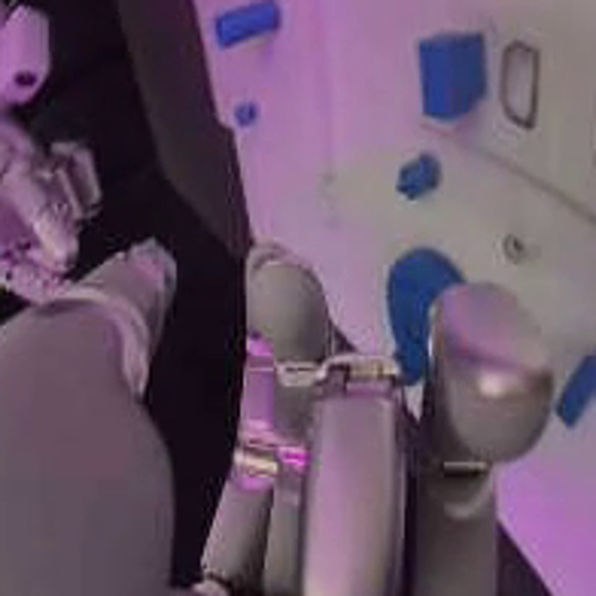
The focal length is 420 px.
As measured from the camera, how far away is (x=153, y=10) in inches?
16.84

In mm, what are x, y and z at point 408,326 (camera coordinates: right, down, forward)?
(62, 12, 235)

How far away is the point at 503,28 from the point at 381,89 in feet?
0.264

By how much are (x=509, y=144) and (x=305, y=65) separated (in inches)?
5.07

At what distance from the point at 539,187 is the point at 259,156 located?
0.259 meters

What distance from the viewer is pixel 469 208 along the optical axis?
0.189 meters

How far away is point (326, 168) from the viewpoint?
0.274 m

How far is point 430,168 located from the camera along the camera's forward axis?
0.196 m

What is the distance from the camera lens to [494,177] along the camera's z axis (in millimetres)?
170

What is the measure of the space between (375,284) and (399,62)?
0.418ft

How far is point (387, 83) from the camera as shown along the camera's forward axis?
0.199 meters

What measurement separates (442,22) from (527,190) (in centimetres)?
6.0

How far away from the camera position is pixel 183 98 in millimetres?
475

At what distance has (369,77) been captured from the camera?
20.9 cm

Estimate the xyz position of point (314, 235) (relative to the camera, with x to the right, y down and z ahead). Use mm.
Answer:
(14, -40, 339)

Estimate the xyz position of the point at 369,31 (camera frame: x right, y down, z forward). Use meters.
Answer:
(0.039, -0.102, 0.192)

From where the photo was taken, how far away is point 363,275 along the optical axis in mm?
295
